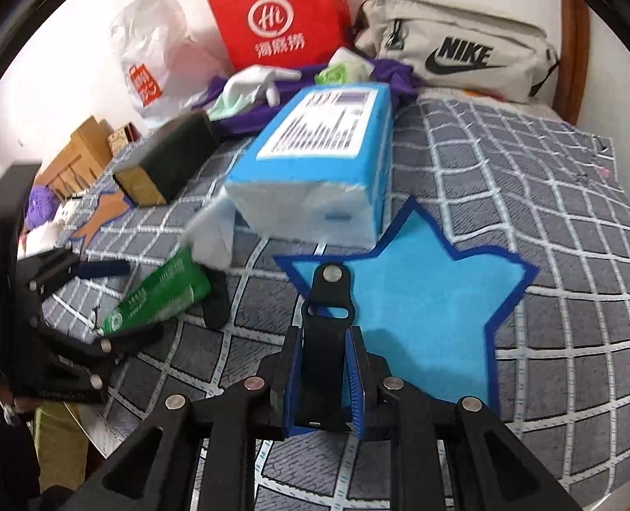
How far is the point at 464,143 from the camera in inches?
7.85

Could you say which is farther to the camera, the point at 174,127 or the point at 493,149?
the point at 174,127

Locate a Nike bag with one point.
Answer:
[457,45]

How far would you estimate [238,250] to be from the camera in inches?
7.12

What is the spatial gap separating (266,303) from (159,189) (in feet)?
0.612

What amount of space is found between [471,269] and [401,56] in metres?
0.380

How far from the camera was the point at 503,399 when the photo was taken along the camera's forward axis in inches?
3.40

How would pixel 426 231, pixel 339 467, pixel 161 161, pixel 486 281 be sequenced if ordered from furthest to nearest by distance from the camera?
pixel 161 161 → pixel 426 231 → pixel 486 281 → pixel 339 467

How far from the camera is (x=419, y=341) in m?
0.116

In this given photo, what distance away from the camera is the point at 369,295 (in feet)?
0.458

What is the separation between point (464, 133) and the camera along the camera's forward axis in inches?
8.23

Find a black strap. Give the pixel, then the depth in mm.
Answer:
[326,302], 135 mm

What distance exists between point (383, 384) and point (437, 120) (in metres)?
0.282

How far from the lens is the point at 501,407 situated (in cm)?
8.4

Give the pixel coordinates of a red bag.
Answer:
[276, 20]

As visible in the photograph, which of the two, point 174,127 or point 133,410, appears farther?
point 174,127

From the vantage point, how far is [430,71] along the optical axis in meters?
0.307

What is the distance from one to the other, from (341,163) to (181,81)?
1.546ft

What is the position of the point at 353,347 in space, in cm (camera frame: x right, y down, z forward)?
(1.5, 3.6, 9.7)

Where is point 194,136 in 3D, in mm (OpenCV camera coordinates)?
(-144, -143, 261)
